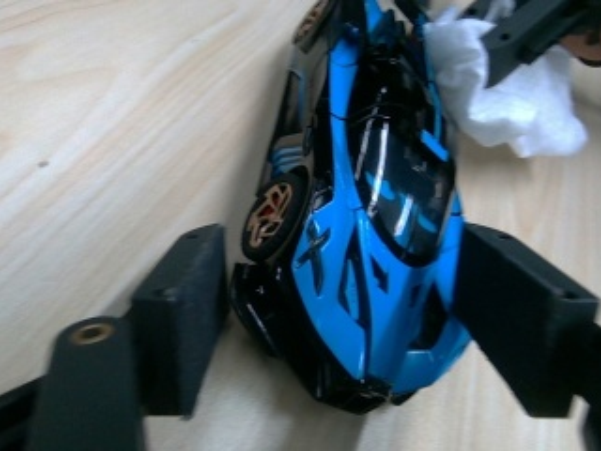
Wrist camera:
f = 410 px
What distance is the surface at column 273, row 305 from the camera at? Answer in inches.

3.2

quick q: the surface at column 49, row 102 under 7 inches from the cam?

yes

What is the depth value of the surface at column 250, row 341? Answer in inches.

4.2

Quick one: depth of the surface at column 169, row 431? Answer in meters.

0.088

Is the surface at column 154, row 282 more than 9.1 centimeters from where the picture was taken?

no

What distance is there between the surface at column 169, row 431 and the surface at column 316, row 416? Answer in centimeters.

3.6

